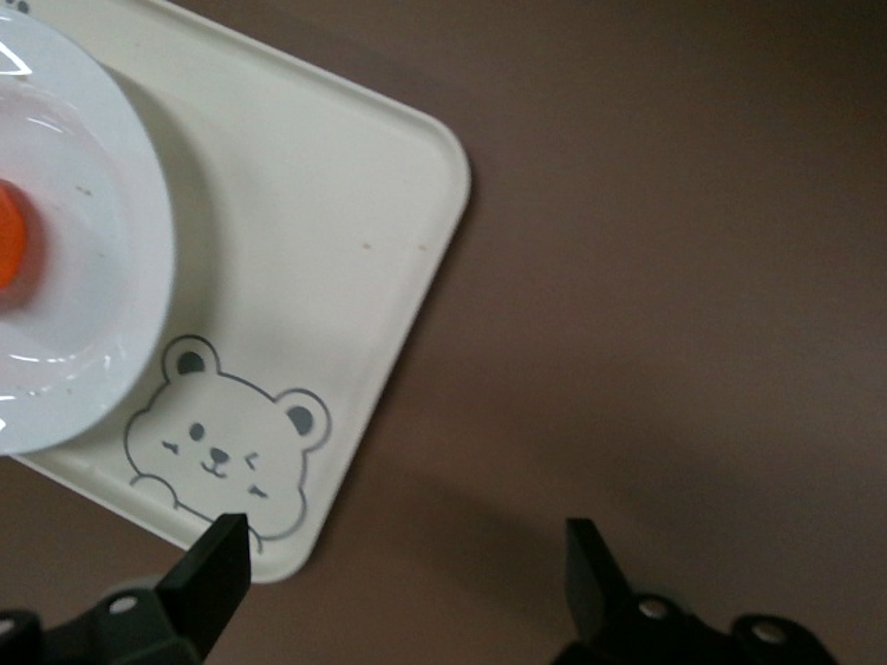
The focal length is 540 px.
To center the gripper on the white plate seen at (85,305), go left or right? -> Left.
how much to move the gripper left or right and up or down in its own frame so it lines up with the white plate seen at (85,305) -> Left: 0.195m and up: 0.060m.
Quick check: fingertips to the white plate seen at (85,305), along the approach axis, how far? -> Approx. 0.151m.
